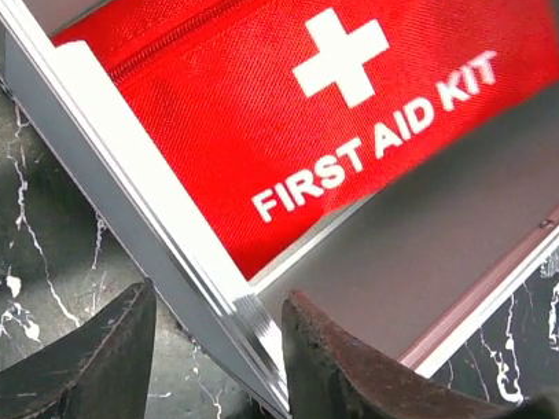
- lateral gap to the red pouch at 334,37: 46 mm to the right
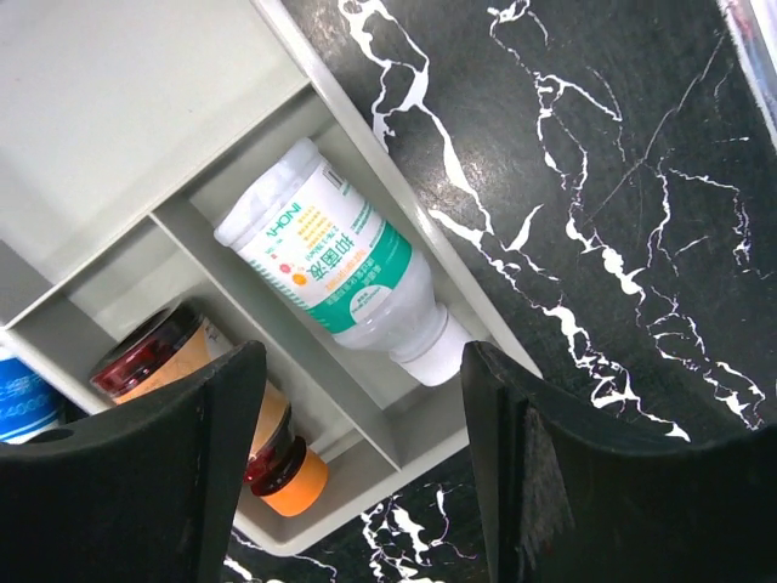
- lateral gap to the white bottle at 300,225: 18 mm to the left
